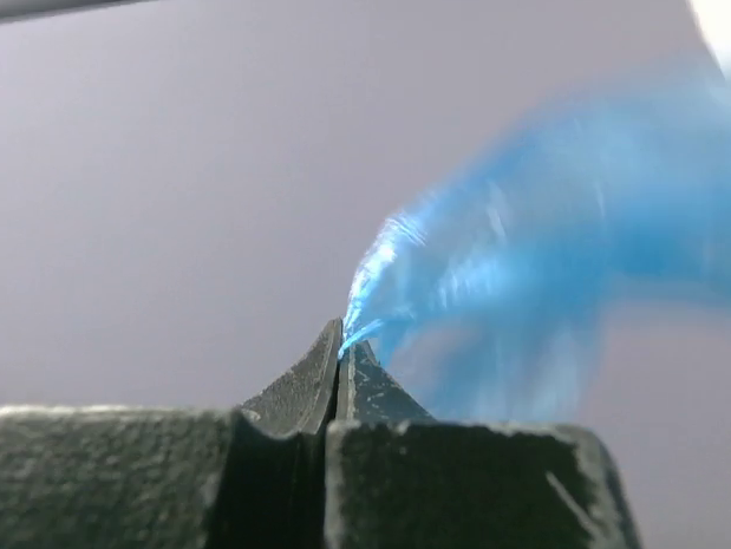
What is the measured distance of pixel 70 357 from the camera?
298 millimetres

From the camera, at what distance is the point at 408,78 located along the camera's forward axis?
378 millimetres

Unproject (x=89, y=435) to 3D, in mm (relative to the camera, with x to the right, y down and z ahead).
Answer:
(-20, 12, 33)

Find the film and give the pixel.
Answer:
(543, 229)

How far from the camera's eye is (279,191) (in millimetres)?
340

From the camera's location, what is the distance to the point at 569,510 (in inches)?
1.18

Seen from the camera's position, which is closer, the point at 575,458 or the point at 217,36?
the point at 575,458

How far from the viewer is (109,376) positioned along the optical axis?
296 millimetres

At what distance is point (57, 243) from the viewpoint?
31.8cm

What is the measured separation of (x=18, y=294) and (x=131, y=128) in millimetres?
142

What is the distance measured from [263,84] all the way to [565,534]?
0.387m

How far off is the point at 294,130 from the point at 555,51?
237 mm

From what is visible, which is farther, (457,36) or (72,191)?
(457,36)

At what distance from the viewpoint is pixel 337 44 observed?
15.02 inches

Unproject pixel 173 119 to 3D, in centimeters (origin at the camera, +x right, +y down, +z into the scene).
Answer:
(-14.7, -11.8, 35.1)

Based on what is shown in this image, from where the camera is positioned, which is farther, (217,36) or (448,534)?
(217,36)

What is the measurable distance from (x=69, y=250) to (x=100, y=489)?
34.4cm

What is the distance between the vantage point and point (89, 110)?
1.141 ft
